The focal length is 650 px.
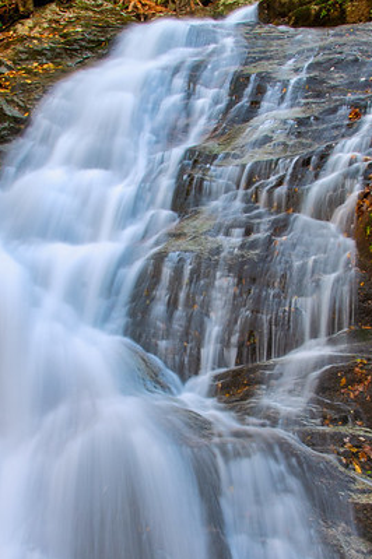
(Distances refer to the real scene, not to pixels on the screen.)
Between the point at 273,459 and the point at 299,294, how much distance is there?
2311 millimetres

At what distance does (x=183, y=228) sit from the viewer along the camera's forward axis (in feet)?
26.5

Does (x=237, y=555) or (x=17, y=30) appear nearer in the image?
(x=237, y=555)

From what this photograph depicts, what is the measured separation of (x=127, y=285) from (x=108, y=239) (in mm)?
1062

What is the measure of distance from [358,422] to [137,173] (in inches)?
207

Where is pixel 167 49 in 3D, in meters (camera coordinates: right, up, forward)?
(-0.35, 4.28, 12.45)

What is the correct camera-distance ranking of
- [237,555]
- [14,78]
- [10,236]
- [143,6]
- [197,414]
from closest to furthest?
[237,555], [197,414], [10,236], [14,78], [143,6]

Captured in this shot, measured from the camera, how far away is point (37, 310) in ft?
22.3

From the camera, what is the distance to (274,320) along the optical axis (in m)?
6.68

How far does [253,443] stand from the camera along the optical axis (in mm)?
5031

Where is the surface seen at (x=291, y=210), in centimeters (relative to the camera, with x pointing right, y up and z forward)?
(125, 81, 775)

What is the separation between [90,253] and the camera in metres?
7.99

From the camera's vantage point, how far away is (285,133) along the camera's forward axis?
910 cm

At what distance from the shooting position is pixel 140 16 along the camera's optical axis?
14.6m

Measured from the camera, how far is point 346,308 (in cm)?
660

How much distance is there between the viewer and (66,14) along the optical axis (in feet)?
41.2

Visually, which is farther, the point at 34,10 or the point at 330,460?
the point at 34,10

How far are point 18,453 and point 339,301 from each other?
136 inches

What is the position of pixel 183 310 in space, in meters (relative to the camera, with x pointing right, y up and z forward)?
(-0.02, -0.35, 7.01)

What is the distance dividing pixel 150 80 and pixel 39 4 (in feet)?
9.82

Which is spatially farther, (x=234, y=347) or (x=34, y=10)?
(x=34, y=10)

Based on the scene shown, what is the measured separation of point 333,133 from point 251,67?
3.20 meters

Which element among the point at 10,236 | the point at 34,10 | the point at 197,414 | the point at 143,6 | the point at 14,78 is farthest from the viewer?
the point at 143,6
